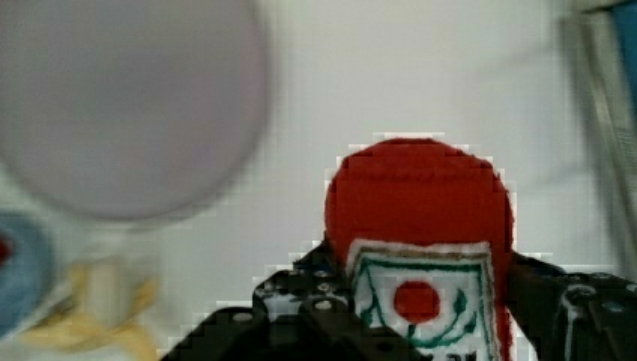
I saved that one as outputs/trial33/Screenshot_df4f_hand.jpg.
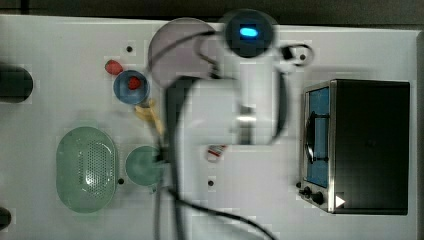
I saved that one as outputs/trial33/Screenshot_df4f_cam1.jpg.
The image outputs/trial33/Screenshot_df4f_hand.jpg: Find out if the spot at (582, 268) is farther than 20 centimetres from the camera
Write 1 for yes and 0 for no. 1
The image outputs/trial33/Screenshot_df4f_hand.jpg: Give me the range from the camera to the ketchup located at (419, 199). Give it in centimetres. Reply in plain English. About 14.8 centimetres from the camera.
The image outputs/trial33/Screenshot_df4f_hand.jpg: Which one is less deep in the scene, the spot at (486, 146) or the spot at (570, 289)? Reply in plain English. The spot at (570, 289) is nearer the lens.
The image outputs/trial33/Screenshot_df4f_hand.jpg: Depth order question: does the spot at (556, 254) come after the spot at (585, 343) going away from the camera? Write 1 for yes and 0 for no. 1
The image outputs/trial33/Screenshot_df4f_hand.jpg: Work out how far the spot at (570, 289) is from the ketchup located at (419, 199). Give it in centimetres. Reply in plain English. My estimate is 4.8 centimetres.
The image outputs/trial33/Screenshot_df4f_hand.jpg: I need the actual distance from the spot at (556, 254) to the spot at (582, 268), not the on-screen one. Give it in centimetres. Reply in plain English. About 2.2 centimetres.
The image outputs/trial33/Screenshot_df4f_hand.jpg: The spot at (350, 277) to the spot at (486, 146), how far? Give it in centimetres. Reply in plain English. The distance is about 29.5 centimetres.
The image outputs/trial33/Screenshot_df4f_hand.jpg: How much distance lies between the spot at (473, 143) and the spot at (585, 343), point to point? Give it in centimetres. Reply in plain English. About 30.6 centimetres.
